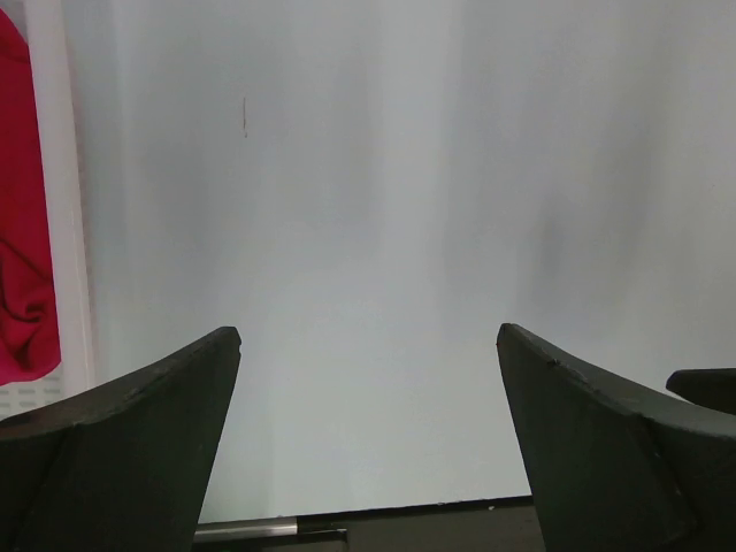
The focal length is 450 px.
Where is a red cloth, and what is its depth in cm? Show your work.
Pixel: (29, 327)
Opposite edges: (29, 66), (29, 380)
Size in the image = 380 - 66 = 314 px
Real size ≈ 15.8 cm
Distance = focal length · real size / size in the image = 450 · 15.8 / 314 = 22.6 cm
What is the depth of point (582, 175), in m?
0.35
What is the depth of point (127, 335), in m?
0.31
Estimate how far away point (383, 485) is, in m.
0.38
